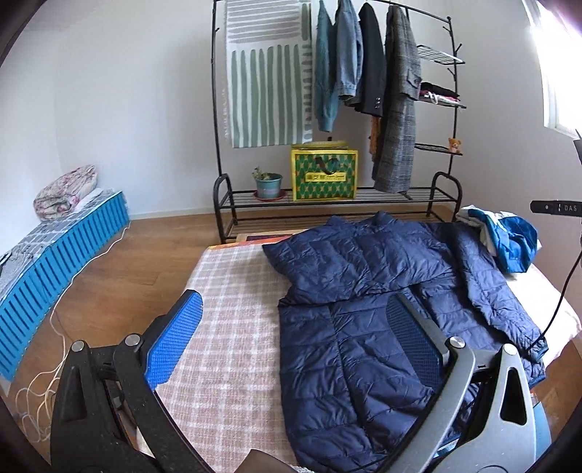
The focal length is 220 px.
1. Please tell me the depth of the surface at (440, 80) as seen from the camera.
1.146 metres
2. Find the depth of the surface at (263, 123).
1.024 metres
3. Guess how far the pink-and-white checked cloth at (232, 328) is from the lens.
0.435 metres
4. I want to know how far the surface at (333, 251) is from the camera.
0.574 metres
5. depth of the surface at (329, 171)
1.090 metres
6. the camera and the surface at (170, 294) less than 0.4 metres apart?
nope
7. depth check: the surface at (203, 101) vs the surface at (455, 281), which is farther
the surface at (203, 101)
